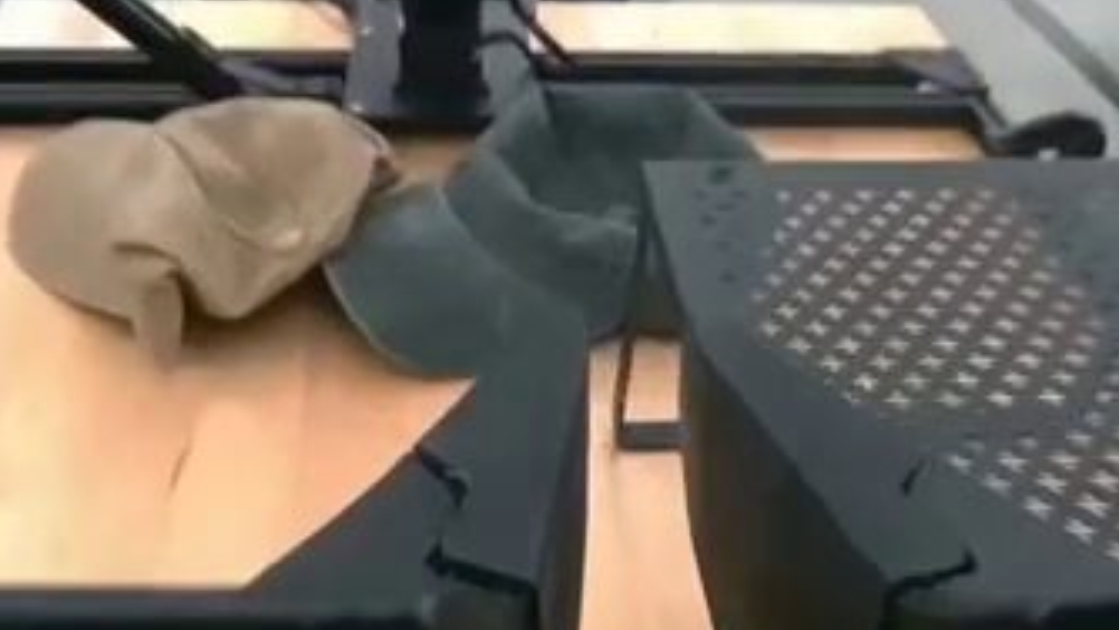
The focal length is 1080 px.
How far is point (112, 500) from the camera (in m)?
0.461
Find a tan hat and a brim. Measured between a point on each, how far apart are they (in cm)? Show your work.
Tan hat: at (182, 212), depth ≈ 52.0 cm
Brim: at (430, 296), depth ≈ 53.6 cm
Offset in the image plane ≈ 12.5 cm
Depth offset = 53.6 − 52.0 = 1.6 cm
Total distance = √(offset in the image plane² + depth offset²) = √(12.5² + 1.6²) = 12.6 cm
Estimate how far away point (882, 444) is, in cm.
7.6
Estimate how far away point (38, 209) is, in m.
0.580
